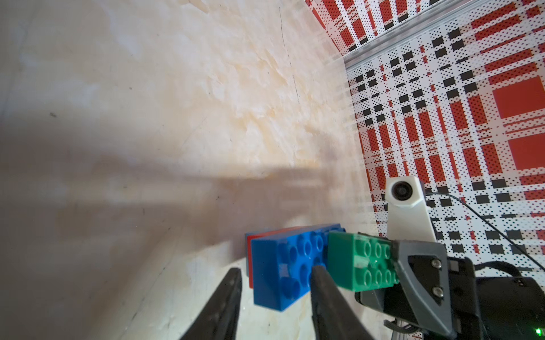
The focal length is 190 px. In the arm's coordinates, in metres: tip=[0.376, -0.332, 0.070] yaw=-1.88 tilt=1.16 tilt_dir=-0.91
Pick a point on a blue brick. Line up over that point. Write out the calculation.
Blue brick: pixel (297, 250)
Where the gripper would land: (274, 275)
Error right in the picture ≈ 0.015 m
Error up in the picture ≈ 0.011 m
Picture right, in the arm's axes = (cos(yaw), sin(yaw)) = (cos(-1.88), sin(-1.88)) = (-0.304, -0.953)
Picture up, in the arm's axes = (-sin(yaw), cos(yaw)) = (0.953, -0.304)
Move = error right × picture right + error up × picture up = 0.015 × (-0.304, -0.953) + 0.011 × (0.953, -0.304) = (0.006, -0.018) m
Goal = tip + move = (0.376, -0.332) + (0.006, -0.018) = (0.382, -0.350) m
Length of the move = √(0.006² + (-0.018)²) = 0.019 m
Already lined up (within 0.02 m)? 0.019 < 0.02, so yes
